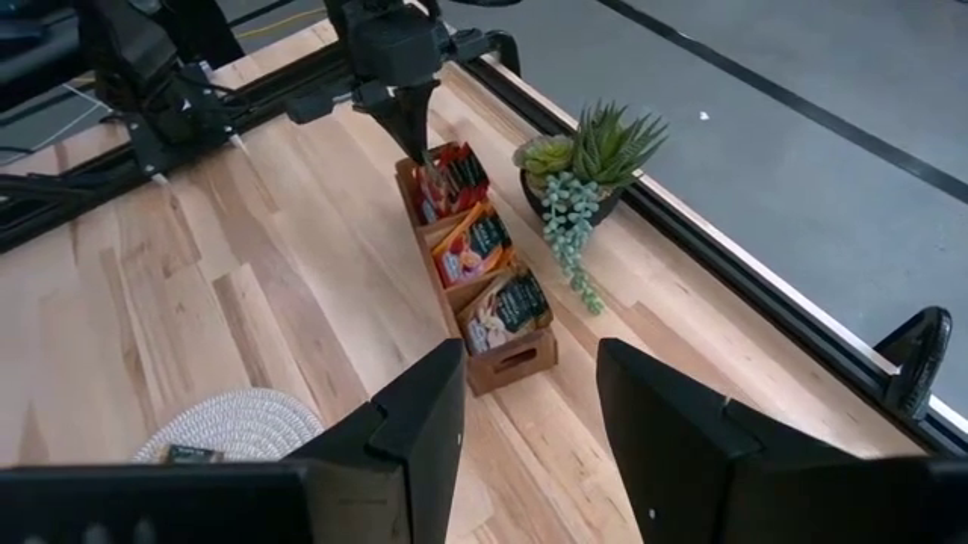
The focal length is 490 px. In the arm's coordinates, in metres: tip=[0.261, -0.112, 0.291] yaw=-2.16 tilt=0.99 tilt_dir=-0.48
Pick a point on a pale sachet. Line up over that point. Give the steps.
Pale sachet: pixel (508, 307)
Spot straight below the gripper: (580, 538)
Gap right in the image ≈ -0.041 m
Gap up in the image ≈ 0.164 m
Image right, in the arm's axes = (cos(yaw), sin(yaw)) = (cos(-2.16), sin(-2.16)) = (-0.556, -0.831)
Image up, in the arm's axes = (-sin(yaw), cos(yaw)) = (0.831, -0.556)
Move = gap right · image right + gap up · image up = -0.041 · (-0.556, -0.831) + 0.164 · (0.831, -0.556) = (0.159, -0.057) m
Target = tip + move = (0.261, -0.112) + (0.159, -0.057) = (0.420, -0.169) m
Distance to move = √(0.159² + (-0.057)²) = 0.169 m
Already lined up (within 0.02 m)? 0.169 ≥ 0.02, so no
